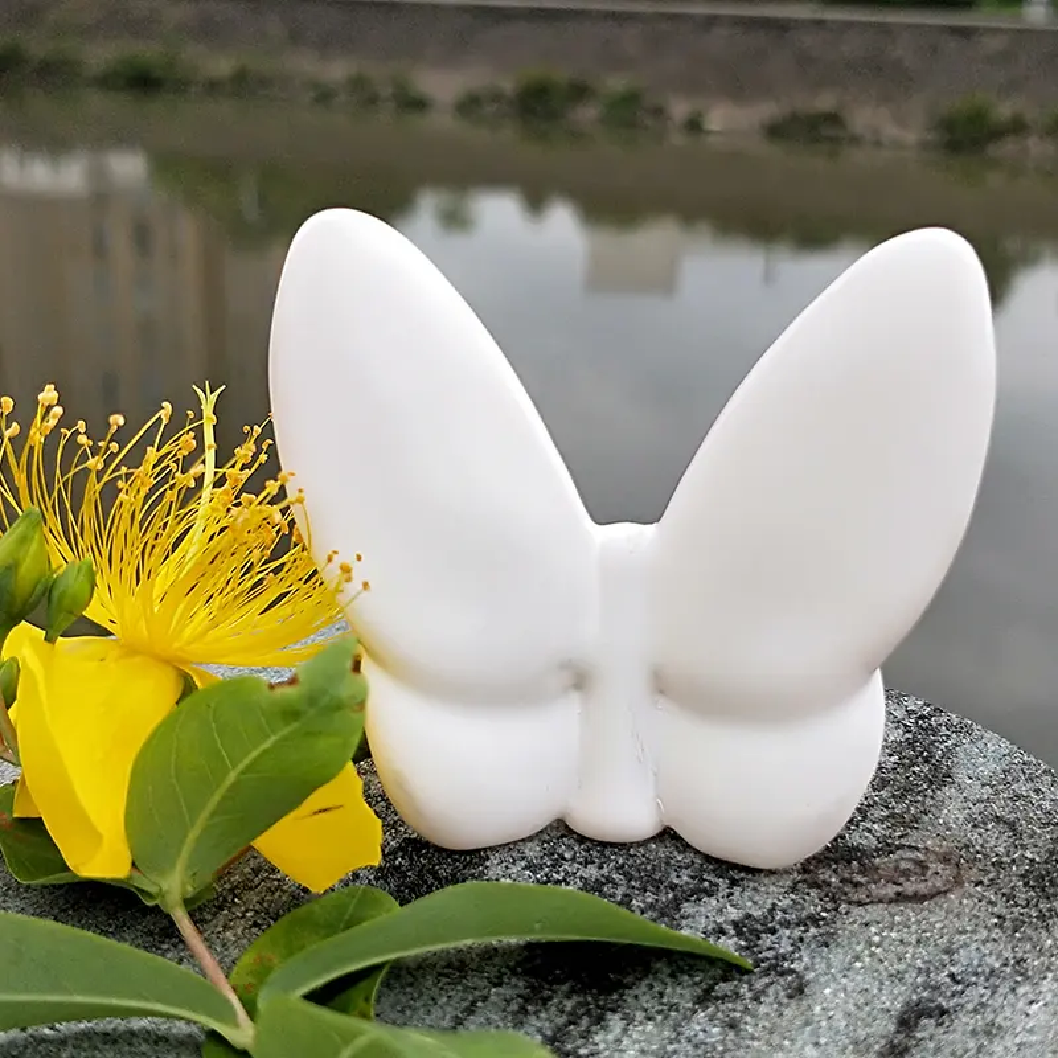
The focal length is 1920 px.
need width of the white ceramic sculpture at pixel (631, 612)
In millimetres, please.
60 millimetres.
How far apart, point to point, are the white ceramic sculpture at pixel (631, 612) and the plant stem at pixel (210, 966)? In millimetres, please.
52 millimetres.
